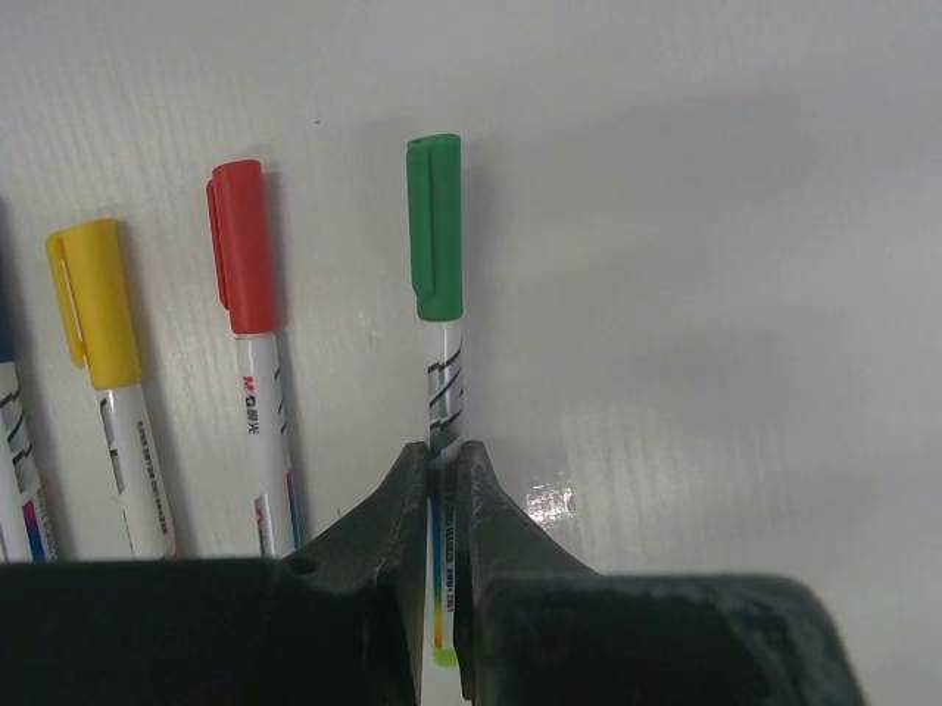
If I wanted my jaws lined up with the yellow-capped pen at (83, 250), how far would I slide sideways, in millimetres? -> Left by 86 mm.
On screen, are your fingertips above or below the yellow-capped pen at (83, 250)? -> Below.
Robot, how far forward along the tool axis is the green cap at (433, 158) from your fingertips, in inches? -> 1.2 in.
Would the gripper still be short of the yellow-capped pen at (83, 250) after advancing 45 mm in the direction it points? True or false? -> False.
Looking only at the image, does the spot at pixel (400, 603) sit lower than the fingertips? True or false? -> True.
